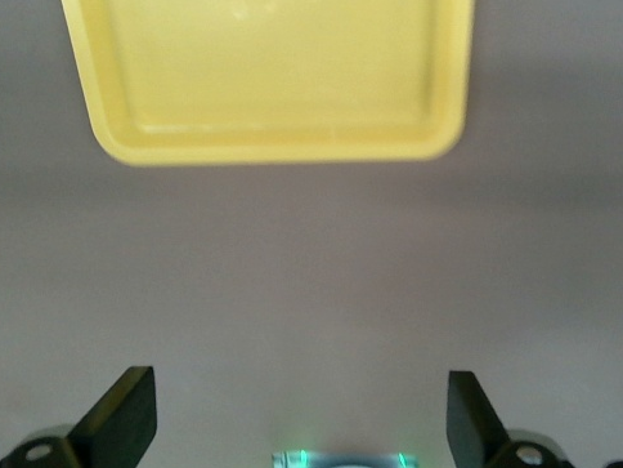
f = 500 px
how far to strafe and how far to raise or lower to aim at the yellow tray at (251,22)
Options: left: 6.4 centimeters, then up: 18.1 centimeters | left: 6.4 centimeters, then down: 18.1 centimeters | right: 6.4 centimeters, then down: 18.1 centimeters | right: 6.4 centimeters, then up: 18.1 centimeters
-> left: 6.4 centimeters, then up: 18.1 centimeters
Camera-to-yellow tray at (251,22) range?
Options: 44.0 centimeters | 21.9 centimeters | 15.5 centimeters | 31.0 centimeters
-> 44.0 centimeters
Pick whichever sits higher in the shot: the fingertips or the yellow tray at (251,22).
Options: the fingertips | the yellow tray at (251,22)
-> the yellow tray at (251,22)
